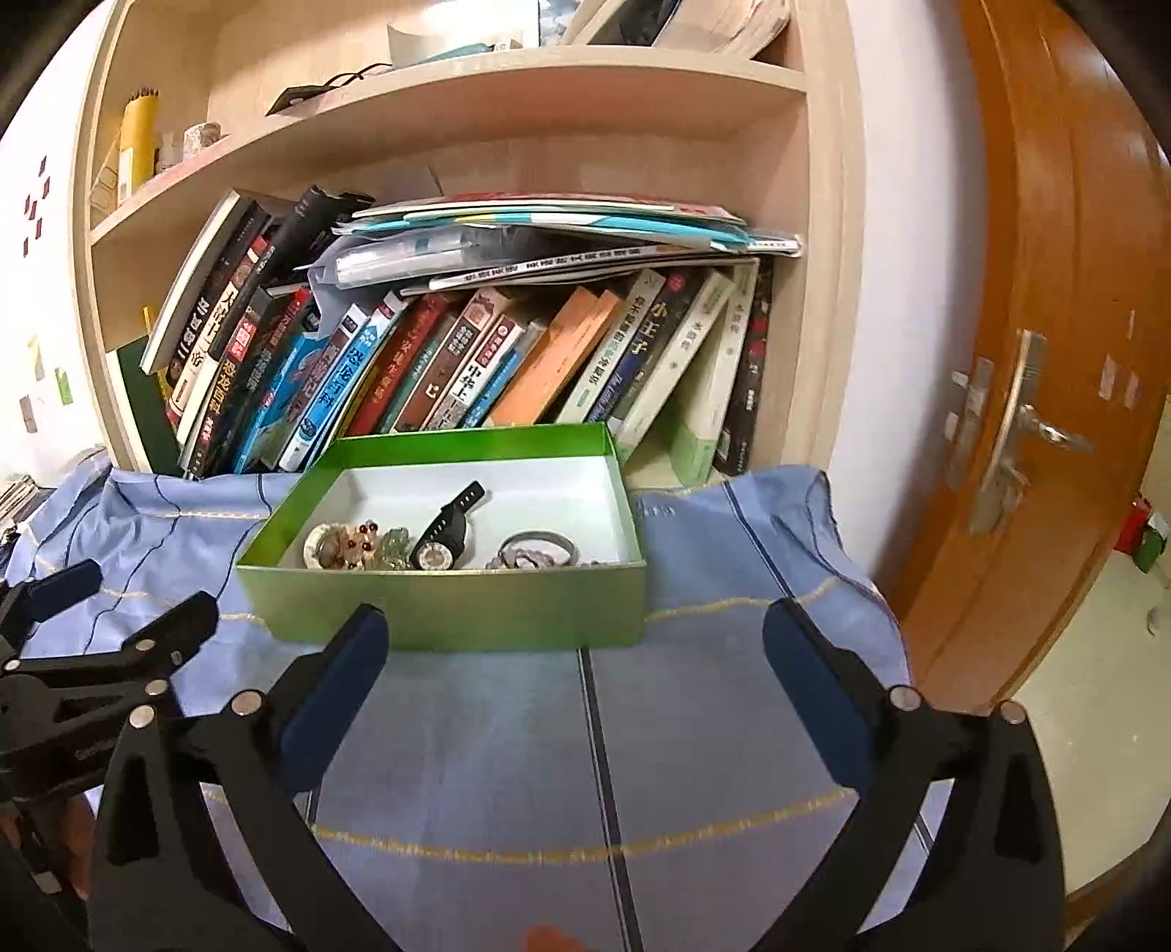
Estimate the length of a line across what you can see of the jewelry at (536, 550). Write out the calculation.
Real span ≈ 6.6 cm
Edges: (498, 550), (577, 550)
Span in pixels = 577 - 498 = 79 px
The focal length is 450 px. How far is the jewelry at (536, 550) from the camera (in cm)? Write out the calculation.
Distance from the camera = focal length × real span / span in pixels = 450 × 6.6 / 79 = 37.6 cm
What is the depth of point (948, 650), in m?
0.417
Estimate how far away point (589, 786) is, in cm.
20.0
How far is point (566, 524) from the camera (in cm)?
41.0
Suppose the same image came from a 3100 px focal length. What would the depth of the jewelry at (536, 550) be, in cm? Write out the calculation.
Distance from the camera = focal length × real span / span in pixels = 3100 × 6.6 / 79 = 259.0 cm
